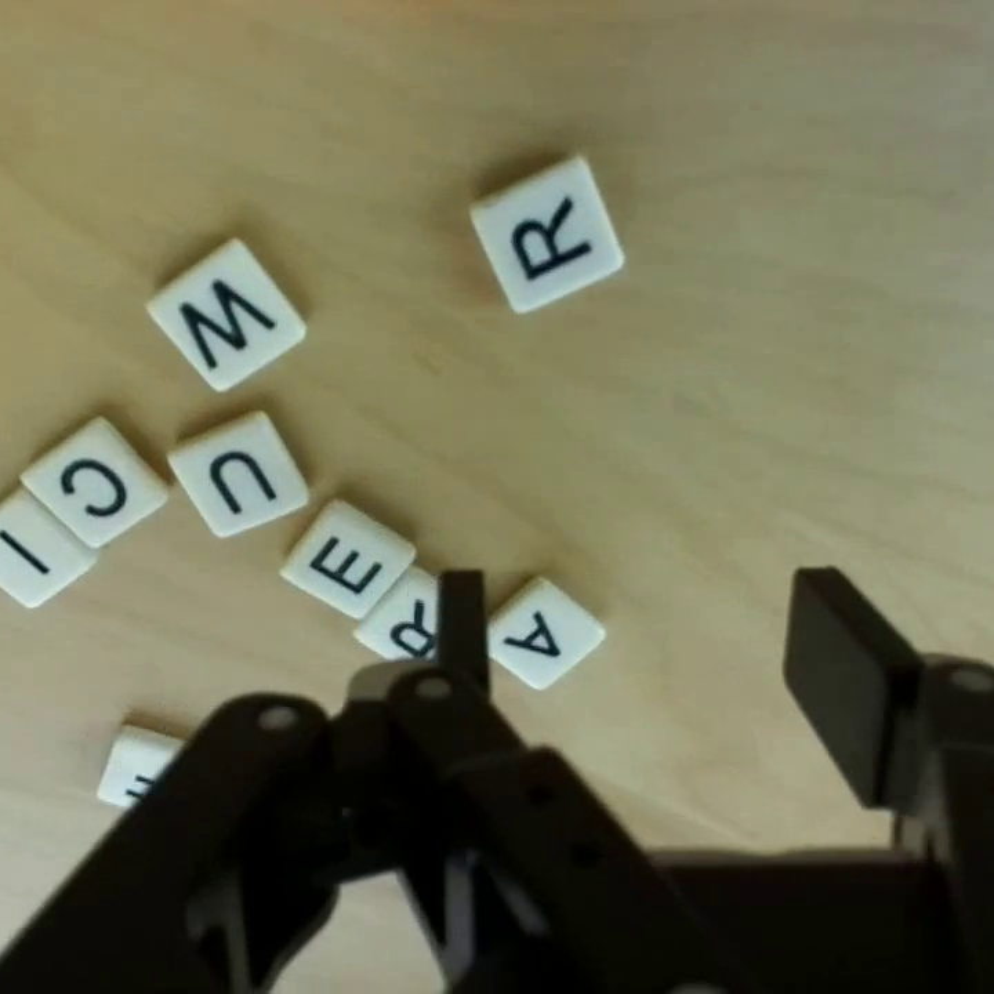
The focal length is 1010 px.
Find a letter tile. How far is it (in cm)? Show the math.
Pixel: (239, 474)
Edges: (192, 501), (289, 453)
Apparent size = √((289 − 192)² + (501 − 453)²) = 108 px
True size ≈ 1.9 cm
Distance from the camera = focal length × true size / apparent size = 1010 × 1.9 / 108 = 17.8 cm
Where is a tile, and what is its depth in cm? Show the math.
Pixel: (544, 632)
Edges: (506, 670), (575, 601)
Apparent size = √((575 − 506)² + (670 − 601)²) = 98 px
True size ≈ 1.9 cm
Distance from the camera = focal length × true size / apparent size = 1010 × 1.9 / 98 = 19.6 cm
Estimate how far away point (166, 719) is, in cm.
20.4
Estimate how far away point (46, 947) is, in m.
0.08
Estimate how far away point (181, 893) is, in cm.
8.9
